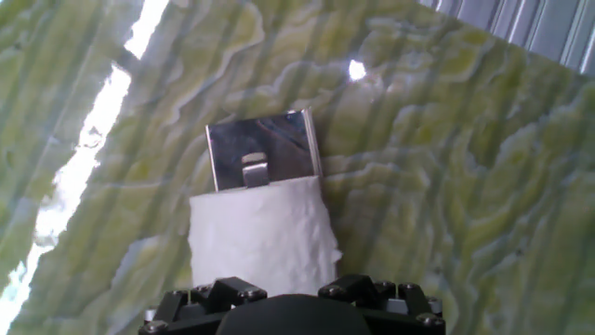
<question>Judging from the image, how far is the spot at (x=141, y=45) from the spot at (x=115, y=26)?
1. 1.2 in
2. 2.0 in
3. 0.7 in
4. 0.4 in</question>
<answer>1. 1.2 in</answer>
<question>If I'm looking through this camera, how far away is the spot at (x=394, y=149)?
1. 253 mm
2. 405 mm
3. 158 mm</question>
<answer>2. 405 mm</answer>
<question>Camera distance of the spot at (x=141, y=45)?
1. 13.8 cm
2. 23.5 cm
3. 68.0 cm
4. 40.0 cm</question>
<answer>4. 40.0 cm</answer>
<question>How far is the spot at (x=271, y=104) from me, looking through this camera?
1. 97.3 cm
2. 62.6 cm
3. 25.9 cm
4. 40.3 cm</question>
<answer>4. 40.3 cm</answer>
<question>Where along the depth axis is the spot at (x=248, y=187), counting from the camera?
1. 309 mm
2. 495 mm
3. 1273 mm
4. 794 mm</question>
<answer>1. 309 mm</answer>
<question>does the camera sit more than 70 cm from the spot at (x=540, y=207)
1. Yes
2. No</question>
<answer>2. No</answer>
